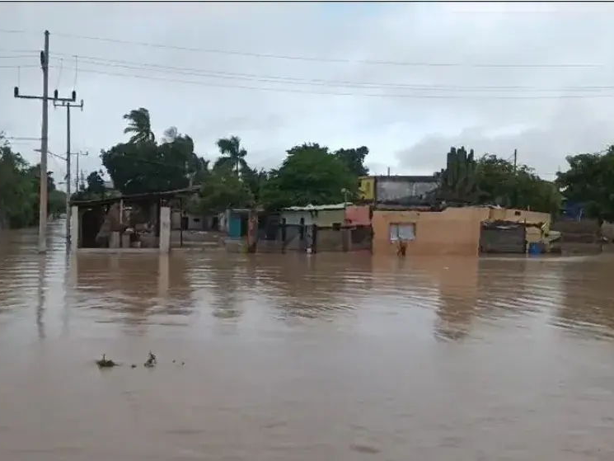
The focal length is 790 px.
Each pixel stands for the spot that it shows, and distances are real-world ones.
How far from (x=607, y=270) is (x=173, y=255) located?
16584 millimetres

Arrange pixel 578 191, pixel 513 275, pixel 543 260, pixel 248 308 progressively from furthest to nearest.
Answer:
pixel 578 191 > pixel 543 260 > pixel 513 275 > pixel 248 308

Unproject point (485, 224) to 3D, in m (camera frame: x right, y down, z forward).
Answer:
(8.62, -0.28, 38.57)

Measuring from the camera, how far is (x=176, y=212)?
5899 centimetres

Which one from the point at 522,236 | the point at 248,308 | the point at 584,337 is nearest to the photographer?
the point at 584,337

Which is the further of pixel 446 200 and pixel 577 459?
pixel 446 200

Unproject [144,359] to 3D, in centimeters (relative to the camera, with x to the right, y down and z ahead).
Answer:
(-193, 154, 930)

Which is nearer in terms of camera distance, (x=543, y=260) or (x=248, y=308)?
(x=248, y=308)

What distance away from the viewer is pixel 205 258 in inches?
1197

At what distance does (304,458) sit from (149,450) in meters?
1.19

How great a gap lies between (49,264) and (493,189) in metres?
35.3

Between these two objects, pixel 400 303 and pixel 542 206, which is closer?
pixel 400 303

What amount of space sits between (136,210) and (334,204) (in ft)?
39.0

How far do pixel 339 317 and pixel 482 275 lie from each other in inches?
450

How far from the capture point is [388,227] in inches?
1472

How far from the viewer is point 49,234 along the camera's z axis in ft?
182

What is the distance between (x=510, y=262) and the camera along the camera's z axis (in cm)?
3146

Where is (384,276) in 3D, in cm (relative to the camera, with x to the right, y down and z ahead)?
(225, 134, 2301)

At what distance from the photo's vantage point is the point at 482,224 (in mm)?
38435

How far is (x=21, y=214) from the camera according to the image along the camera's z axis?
233 feet

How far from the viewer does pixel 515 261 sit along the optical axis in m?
32.1

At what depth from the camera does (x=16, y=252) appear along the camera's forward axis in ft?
107

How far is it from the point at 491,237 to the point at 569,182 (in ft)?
56.4
